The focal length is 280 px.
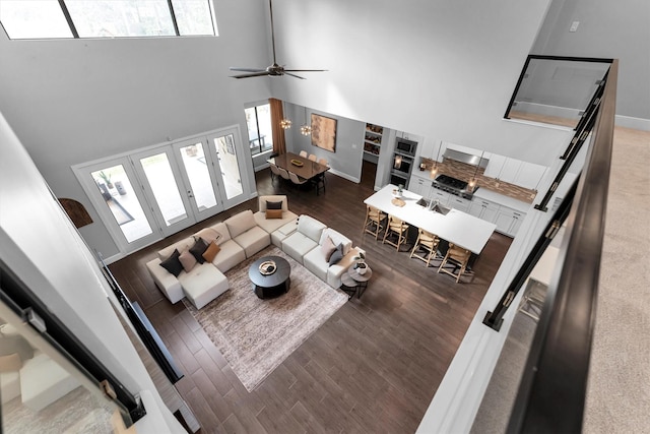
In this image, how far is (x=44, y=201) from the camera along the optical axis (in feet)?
5.72

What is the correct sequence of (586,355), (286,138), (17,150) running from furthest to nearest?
(286,138) → (17,150) → (586,355)

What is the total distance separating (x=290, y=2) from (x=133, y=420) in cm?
722

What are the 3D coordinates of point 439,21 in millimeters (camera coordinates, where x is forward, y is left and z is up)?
(4379, -1790, 3055)

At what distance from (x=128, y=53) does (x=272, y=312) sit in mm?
5241

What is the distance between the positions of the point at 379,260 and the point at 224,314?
335 cm

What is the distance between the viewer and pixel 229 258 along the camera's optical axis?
5.70 m

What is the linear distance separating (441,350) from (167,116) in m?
6.76

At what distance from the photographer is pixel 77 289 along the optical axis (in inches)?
45.0

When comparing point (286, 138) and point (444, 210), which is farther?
point (286, 138)

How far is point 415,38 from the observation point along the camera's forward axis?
4.67 meters

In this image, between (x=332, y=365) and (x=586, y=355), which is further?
(x=332, y=365)

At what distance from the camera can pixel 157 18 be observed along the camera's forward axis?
516 cm

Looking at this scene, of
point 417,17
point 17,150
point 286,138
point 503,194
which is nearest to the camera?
point 17,150

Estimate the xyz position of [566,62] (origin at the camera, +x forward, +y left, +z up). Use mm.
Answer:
(3621, -3125, 2000)

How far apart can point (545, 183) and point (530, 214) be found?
0.82m

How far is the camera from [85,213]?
530cm

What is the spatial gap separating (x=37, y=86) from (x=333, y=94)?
504 cm

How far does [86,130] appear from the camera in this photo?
4895mm

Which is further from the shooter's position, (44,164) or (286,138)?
(286,138)

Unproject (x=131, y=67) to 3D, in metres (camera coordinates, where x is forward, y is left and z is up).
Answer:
(5.01, 3.47, 2.68)

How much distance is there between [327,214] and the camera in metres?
7.64

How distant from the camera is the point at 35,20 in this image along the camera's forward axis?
4.15 meters
